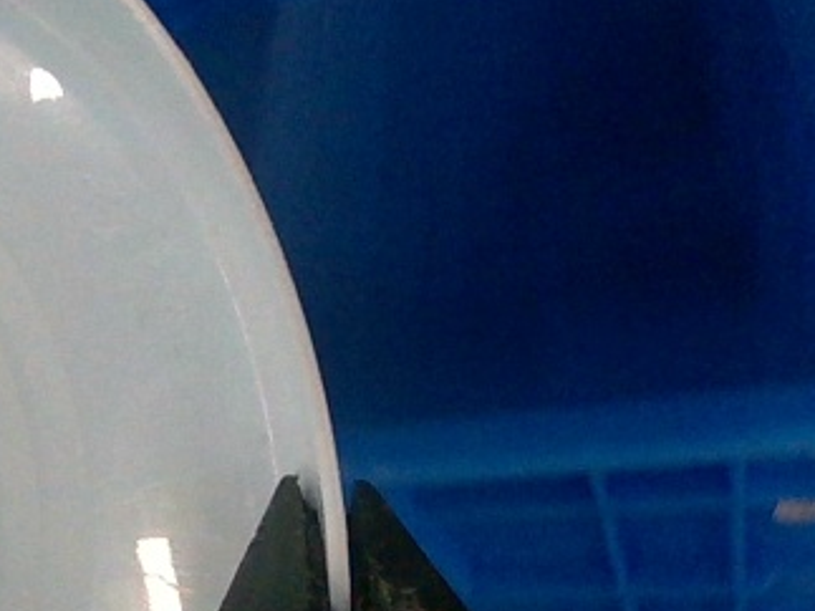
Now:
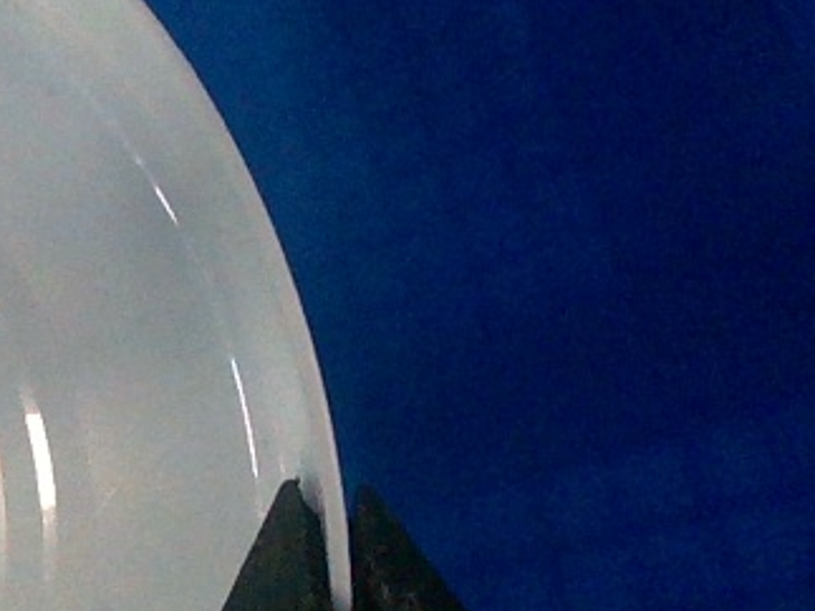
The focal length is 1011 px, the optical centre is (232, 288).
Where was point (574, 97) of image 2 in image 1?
[585, 204]
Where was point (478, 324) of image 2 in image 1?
[474, 325]
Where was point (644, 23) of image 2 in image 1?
[646, 171]
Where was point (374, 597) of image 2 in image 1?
on the gripper
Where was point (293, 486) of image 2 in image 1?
on the gripper
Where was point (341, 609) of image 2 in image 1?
on the gripper
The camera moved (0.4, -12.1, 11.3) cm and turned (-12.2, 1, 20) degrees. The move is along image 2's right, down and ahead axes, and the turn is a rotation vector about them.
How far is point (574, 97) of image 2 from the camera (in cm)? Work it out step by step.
Match in image 1: (585, 204)
Lens distortion: small
With the camera's turn undone = (585, 204) rotated by (12.2, -1, -20) degrees = (493, -136)
Parallax in y = -136 − 97 = -233 px
Pixels from centre = -136 − 288 = -424 px
Depth = (focal length × move down − pixels from centre × move ahead) ÷ parallax = (1011 × (-12.1) − (-424) × 11.3) ÷ (-233) = (-12233.1 − (-4791.2)) ÷ (-233) = -7441.9 ÷ (-233) = 31.9 cm
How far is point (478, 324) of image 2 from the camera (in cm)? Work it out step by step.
Match in image 1: (474, 325)
Lens distortion: small
With the camera's turn undone = (474, 325) rotated by (12.2, -1, -20) degrees = (421, 28)
Parallax in y = 28 − 324 = -296 px
Pixels from centre = 28 − 288 = -260 px
Depth = (focal length × move down − pixels from centre × move ahead) ÷ parallax = (1011 × (-12.1) − (-260) × 11.3) ÷ (-296) = (-12233.1 − (-2938)) ÷ (-296) = -9295.1 ÷ (-296) = 31.4 cm
